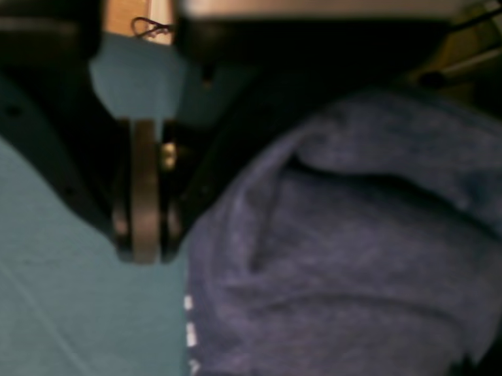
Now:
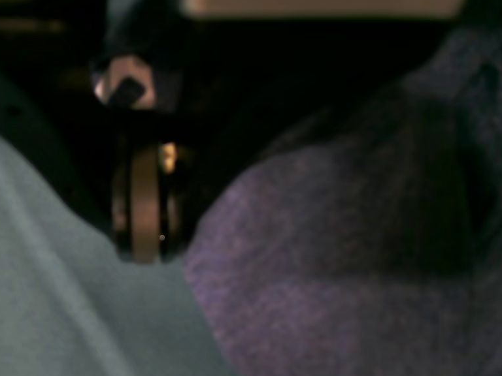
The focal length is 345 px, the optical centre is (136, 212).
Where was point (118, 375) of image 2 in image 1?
out of view
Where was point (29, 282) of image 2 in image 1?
out of view
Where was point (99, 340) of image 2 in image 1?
out of view
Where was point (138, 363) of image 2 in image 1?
out of view
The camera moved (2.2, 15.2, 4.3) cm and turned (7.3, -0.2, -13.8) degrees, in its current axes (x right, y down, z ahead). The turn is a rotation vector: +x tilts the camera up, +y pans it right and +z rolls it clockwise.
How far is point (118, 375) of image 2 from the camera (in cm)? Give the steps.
Match in image 1: out of view, so can't triangulate
Estimated depth ≈ 11.8 cm
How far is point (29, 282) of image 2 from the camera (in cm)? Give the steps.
Match in image 1: out of view, so can't triangulate
Estimated depth ≈ 11.1 cm
